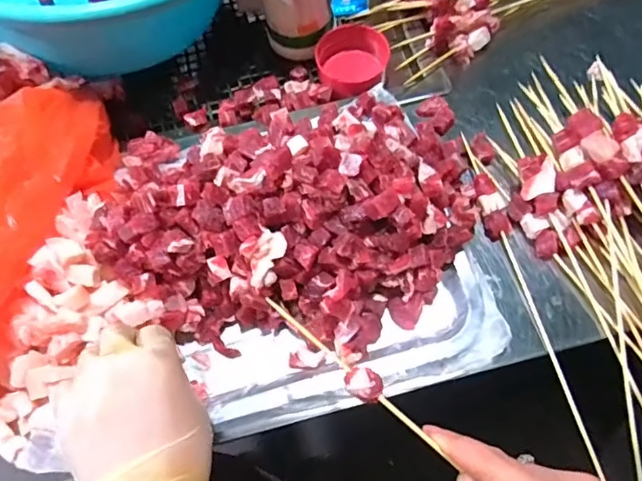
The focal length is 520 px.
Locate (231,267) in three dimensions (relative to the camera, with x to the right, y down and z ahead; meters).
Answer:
(-0.058, 0.018, 0.333)

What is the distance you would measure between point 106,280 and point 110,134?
0.147m

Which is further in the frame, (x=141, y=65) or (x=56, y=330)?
(x=141, y=65)

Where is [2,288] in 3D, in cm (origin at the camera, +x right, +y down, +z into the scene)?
(-20.5, 3.1, 33.2)

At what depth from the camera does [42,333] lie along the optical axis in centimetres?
33.9

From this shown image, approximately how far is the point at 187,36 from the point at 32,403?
0.335 metres

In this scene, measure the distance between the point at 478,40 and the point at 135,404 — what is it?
0.397 metres

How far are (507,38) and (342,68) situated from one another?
152 millimetres

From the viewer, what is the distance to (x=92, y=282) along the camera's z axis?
34.4 cm

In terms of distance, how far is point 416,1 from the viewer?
1.474 feet

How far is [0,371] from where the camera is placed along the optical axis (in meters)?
0.355

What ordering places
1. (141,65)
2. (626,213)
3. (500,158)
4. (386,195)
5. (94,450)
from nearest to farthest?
(94,450)
(386,195)
(626,213)
(500,158)
(141,65)

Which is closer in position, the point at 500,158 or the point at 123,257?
the point at 123,257

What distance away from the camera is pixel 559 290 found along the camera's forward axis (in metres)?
0.373

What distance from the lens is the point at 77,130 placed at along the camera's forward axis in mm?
388

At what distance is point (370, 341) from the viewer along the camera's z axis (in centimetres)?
35.9

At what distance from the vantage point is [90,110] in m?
0.410

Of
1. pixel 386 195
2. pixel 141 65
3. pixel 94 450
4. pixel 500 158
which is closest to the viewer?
pixel 94 450

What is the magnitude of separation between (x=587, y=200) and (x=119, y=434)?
1.089ft

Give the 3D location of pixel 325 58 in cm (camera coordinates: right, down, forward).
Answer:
(0.4, -17.4, 49.5)

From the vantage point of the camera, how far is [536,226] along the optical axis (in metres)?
0.380

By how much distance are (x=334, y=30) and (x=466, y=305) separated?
0.287m

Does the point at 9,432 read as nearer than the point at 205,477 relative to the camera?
No
